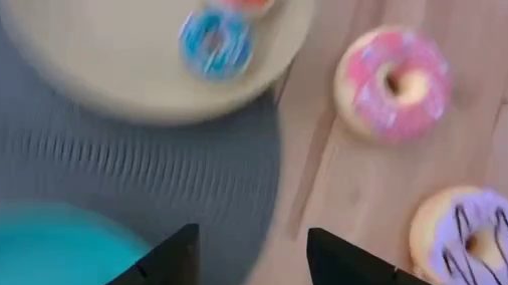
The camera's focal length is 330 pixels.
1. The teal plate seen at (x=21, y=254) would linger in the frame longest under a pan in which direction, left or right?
Left.
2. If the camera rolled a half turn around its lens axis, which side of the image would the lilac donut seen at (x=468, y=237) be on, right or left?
Left.
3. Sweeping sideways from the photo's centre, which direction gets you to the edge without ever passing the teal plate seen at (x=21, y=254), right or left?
Right.
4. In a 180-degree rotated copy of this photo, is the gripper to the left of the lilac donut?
No.
